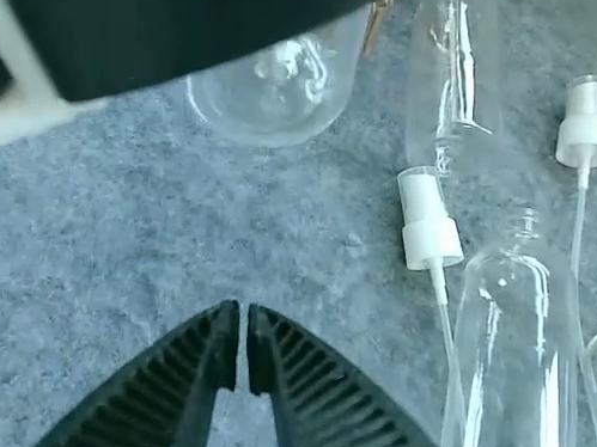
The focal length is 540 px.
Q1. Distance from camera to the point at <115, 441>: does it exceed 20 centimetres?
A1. No.

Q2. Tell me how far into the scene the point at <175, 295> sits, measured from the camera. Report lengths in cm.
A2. About 21.5 centimetres.

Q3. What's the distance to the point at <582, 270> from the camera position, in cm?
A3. About 24.1 centimetres.

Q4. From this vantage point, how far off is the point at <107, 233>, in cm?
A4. About 22.2 centimetres.

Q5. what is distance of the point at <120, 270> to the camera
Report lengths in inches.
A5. About 8.5 inches.

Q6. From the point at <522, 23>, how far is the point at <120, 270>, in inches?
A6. About 9.7 inches.

